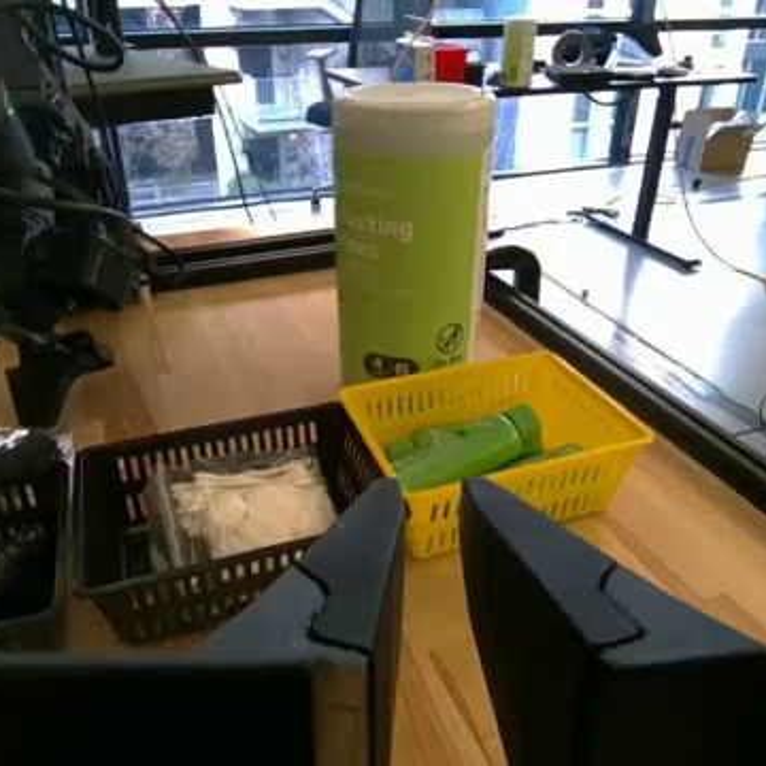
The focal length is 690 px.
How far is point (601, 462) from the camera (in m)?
0.378
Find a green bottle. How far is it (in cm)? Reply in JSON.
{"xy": [501, 437], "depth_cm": 39.6}
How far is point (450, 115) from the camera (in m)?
0.408
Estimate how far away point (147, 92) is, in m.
1.100
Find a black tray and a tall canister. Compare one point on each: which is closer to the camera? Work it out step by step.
Black tray: pixel (156, 605), depth: about 31.1 cm
Tall canister: pixel (411, 126), depth: about 40.7 cm
Comparison: 31.1 < 40.7
Closer to the camera: black tray
